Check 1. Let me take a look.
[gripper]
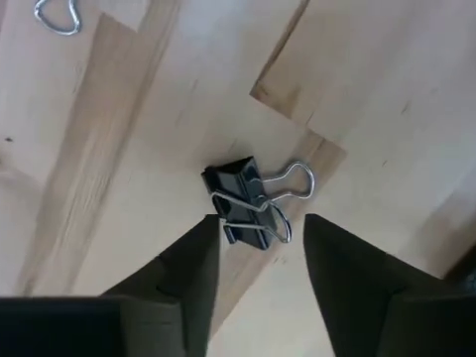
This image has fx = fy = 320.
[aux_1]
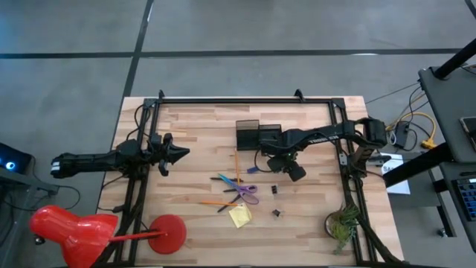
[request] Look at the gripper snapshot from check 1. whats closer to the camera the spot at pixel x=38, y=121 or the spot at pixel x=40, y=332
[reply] The spot at pixel x=40, y=332 is nearer the lens.
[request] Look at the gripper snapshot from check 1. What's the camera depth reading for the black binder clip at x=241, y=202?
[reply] Roughly 13.3 centimeters from the viewpoint.
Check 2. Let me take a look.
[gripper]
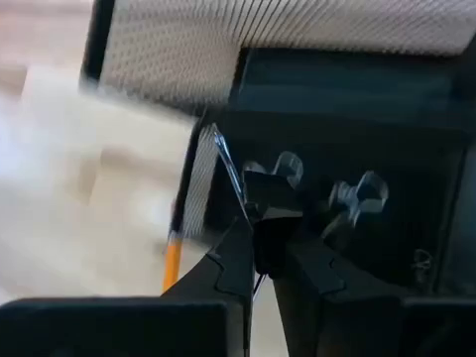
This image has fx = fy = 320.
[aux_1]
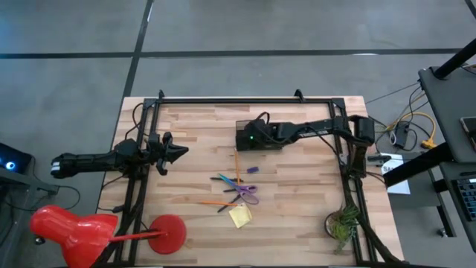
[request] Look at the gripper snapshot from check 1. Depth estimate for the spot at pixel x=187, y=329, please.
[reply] That's 6.3 centimeters.
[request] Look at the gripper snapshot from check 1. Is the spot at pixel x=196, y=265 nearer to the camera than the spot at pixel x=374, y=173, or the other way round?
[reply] I'd say the spot at pixel x=196, y=265.
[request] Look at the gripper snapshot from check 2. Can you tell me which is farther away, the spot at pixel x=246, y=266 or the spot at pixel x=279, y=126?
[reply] The spot at pixel x=279, y=126 is the more distant one.
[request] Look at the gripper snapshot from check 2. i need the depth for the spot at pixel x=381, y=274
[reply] Its depth is about 15.4 centimeters.
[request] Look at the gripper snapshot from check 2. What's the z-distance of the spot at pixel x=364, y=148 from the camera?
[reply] Maybe 16.2 centimeters.
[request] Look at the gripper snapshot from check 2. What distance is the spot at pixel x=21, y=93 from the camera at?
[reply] I'd say 26.4 centimeters.
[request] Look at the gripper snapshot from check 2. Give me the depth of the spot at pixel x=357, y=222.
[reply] Maybe 16.0 centimeters.
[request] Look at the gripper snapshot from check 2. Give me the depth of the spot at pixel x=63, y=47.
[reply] Close to 24.7 centimeters.
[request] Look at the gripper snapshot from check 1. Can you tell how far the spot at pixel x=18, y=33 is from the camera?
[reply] The camera is 11.8 centimeters from the spot at pixel x=18, y=33.
